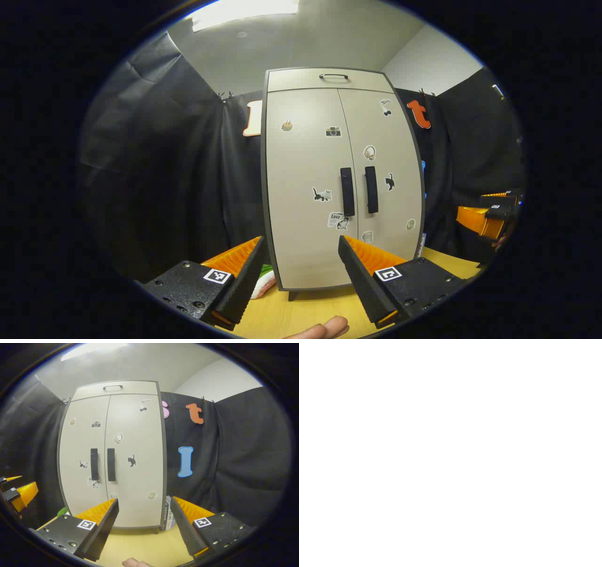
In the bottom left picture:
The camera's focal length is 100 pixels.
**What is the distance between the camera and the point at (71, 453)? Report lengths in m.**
approximately 0.365 metres

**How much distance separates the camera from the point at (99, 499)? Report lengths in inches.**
approximately 15.2 inches

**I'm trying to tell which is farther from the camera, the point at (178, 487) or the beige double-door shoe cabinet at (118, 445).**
the point at (178, 487)

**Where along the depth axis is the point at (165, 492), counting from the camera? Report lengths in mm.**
approximately 431 millimetres

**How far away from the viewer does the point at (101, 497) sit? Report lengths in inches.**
approximately 15.3 inches

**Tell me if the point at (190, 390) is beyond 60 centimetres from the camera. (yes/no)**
yes

